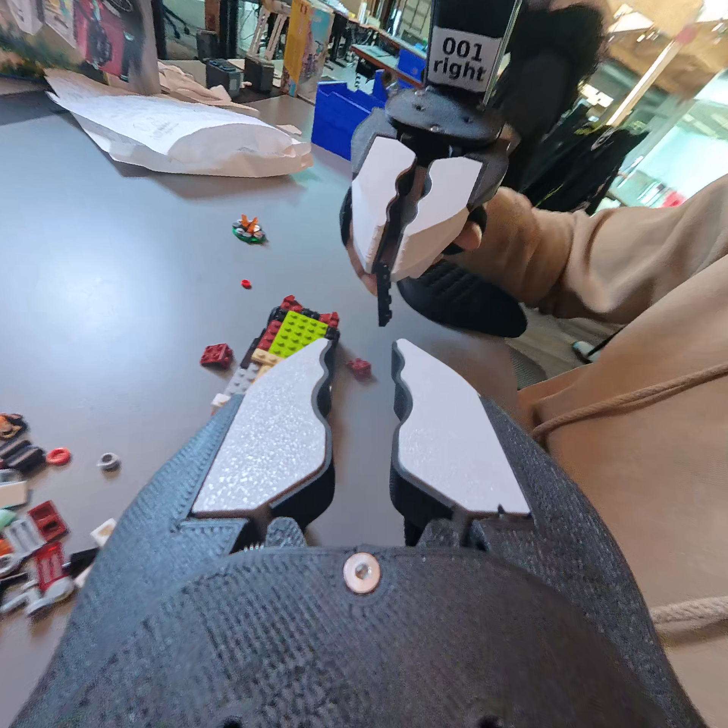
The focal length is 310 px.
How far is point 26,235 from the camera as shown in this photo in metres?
0.226

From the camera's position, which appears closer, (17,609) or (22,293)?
(17,609)

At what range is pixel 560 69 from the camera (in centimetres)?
74.3

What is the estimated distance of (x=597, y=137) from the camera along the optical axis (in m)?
0.973

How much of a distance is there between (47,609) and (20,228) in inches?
10.24

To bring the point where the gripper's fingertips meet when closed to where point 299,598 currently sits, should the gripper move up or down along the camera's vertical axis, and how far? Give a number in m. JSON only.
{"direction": "down", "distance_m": 0.045}

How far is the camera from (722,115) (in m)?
4.031

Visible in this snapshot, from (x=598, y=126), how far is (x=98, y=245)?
1.419m

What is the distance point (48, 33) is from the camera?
0.344 metres

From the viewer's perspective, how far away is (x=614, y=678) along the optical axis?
0.040 meters

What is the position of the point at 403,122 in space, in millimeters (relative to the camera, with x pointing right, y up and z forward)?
(23, 143, 181)

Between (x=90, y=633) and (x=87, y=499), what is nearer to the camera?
(x=90, y=633)

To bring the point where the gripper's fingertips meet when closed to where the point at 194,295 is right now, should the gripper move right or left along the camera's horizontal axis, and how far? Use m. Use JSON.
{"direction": "left", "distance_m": 0.137}

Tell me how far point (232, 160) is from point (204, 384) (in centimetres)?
32.1

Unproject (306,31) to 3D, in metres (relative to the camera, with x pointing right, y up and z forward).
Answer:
(-0.149, 0.869, 0.799)

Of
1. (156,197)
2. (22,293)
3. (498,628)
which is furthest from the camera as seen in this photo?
(156,197)

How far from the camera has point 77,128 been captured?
1.092ft

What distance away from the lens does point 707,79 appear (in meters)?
4.234

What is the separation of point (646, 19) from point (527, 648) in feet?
24.467

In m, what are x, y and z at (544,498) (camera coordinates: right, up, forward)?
(0.039, -0.029, 0.066)

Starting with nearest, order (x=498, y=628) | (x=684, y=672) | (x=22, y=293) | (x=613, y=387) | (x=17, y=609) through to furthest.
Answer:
(x=498, y=628)
(x=17, y=609)
(x=684, y=672)
(x=22, y=293)
(x=613, y=387)

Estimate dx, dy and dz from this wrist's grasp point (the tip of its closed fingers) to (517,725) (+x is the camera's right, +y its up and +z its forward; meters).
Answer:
(0.019, -0.052, -0.108)

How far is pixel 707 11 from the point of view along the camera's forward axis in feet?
13.003

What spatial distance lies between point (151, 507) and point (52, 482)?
13.6 cm

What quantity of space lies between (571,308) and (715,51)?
7.144m

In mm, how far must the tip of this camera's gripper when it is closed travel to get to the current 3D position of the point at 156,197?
309

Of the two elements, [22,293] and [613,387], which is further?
[613,387]
